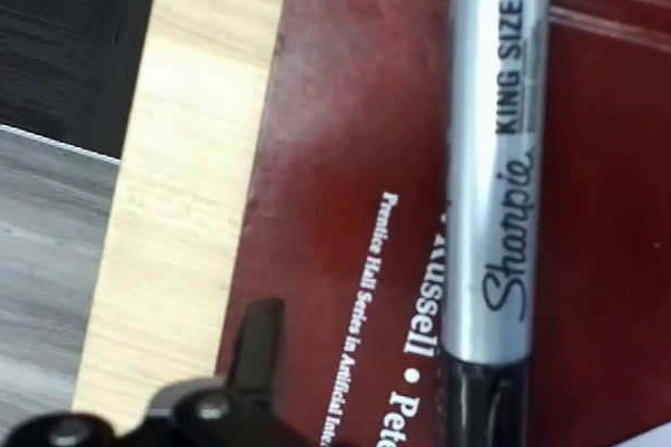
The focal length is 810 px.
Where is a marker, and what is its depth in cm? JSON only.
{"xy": [499, 8], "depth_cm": 16.3}
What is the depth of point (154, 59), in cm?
23.2
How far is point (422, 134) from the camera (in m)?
0.194
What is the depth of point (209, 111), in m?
0.235
